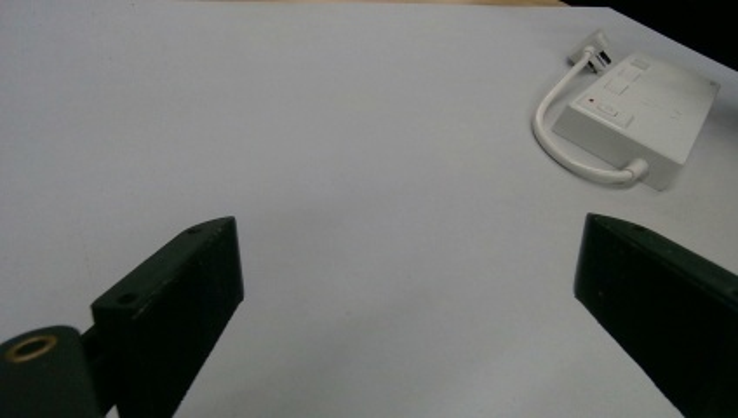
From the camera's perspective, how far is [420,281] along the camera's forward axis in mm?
177

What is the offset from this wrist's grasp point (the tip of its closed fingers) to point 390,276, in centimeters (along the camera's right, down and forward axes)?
(0.0, 2.4, 6.3)

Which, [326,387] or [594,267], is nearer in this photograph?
[594,267]

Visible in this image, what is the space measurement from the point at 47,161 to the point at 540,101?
34.8cm

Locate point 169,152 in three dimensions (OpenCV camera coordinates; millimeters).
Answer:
(-110, -31, 206)

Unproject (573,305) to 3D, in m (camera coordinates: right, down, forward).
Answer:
(0.099, 0.047, 0.183)

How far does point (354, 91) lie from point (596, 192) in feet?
0.602

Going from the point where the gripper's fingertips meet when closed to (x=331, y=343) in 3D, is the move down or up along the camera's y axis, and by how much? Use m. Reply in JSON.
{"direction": "down", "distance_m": 0.046}

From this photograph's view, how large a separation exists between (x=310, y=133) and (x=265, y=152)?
0.034 meters

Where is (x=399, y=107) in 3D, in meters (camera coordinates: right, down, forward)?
(0.022, -0.076, 0.281)

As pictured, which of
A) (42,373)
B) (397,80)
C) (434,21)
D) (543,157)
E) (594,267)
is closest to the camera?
(42,373)

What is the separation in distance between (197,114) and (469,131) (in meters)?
0.184

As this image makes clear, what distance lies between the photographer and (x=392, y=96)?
290mm

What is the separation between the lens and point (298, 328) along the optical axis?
0.496 feet

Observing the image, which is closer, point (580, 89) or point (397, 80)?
point (397, 80)

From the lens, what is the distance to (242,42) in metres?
0.307

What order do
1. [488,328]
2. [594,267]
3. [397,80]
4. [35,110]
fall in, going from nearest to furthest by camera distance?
[594,267] → [488,328] → [35,110] → [397,80]

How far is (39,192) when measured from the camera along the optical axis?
17.3 cm

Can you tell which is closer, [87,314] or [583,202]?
[87,314]

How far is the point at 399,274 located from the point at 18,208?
0.173m

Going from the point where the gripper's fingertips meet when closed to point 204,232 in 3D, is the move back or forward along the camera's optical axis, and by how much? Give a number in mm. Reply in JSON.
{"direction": "back", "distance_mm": 30}

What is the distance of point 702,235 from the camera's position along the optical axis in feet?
0.782

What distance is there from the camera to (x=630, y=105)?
0.298m

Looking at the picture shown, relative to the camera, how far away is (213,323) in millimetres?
81

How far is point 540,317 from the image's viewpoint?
0.573 ft

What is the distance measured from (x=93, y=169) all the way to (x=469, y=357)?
200 mm

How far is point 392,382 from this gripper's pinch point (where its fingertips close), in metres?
0.065
